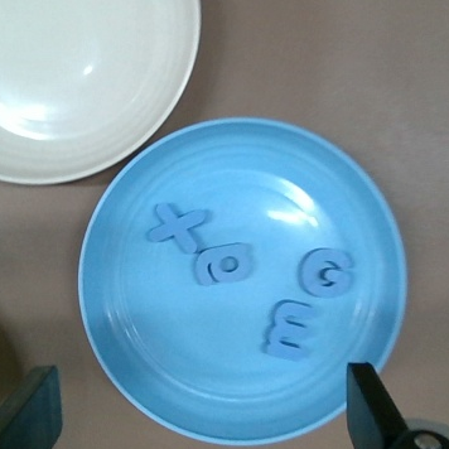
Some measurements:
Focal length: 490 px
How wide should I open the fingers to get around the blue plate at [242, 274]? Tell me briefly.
The blue plate at [242, 274] has a width of 7.9 inches.
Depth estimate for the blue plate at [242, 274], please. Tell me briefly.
The blue plate at [242, 274] lies at roughly 12.3 inches from the camera.
